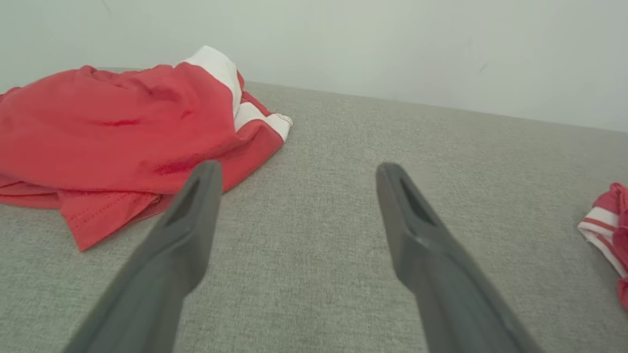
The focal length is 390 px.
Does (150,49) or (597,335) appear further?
(150,49)

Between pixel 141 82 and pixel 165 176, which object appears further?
pixel 141 82

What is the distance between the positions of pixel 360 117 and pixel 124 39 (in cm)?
41.6

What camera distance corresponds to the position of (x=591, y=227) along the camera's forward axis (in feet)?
0.885

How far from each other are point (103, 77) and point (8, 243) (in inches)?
6.53

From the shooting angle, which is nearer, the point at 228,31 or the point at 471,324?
the point at 471,324

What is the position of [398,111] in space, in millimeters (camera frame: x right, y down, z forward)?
(87, -68, 408)

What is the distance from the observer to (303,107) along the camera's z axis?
1.245ft

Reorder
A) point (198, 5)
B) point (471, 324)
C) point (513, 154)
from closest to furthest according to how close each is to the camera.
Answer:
point (471, 324), point (513, 154), point (198, 5)

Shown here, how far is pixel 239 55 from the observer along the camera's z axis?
1.907 ft

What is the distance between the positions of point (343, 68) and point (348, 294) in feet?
1.478

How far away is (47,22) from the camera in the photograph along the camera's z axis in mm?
552

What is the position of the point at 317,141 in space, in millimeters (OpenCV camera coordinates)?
(3, -29, 324)

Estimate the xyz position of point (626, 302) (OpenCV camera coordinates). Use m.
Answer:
(0.178, 0.072, 0.229)

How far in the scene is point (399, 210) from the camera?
0.095m

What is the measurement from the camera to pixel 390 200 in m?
0.103

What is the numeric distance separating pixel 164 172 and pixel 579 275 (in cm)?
26.0

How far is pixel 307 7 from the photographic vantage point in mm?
545

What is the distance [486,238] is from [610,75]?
0.522 meters

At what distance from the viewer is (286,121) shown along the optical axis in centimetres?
33.4

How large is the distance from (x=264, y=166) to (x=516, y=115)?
51.6 cm

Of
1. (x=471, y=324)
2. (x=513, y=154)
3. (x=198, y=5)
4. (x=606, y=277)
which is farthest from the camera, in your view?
(x=198, y=5)

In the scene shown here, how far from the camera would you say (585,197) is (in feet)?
1.024
